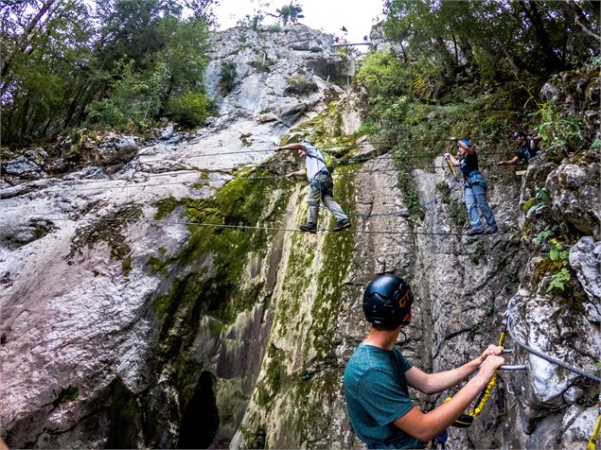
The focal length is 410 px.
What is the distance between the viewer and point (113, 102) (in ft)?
63.1

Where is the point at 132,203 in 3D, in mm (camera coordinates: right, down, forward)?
(-5060, -640, 12180)

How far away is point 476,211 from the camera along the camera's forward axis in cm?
702

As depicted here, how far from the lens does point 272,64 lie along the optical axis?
83.0 ft

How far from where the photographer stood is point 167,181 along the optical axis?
42.6ft

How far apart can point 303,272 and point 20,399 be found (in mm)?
6883

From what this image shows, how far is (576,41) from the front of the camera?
780 cm

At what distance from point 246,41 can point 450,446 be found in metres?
26.6

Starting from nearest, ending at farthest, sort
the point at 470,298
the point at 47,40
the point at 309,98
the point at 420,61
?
the point at 470,298, the point at 420,61, the point at 47,40, the point at 309,98

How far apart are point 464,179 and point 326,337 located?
161 inches

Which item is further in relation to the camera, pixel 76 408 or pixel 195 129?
pixel 195 129

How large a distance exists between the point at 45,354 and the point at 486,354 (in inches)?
399

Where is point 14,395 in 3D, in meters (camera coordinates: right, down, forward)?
(-6.34, 3.79, 8.99)

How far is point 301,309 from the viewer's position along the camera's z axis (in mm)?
9273

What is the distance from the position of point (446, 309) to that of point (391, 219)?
260 cm

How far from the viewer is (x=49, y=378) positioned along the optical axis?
361 inches

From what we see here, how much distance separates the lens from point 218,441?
963 centimetres

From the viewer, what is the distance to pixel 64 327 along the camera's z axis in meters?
9.79

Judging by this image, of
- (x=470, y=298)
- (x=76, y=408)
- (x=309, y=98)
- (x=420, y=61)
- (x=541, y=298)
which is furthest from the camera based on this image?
(x=309, y=98)

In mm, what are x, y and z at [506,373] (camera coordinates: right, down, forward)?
(2969, 2145, 5836)

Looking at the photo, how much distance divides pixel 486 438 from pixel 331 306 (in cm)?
371

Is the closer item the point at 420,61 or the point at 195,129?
the point at 420,61

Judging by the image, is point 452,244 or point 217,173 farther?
point 217,173
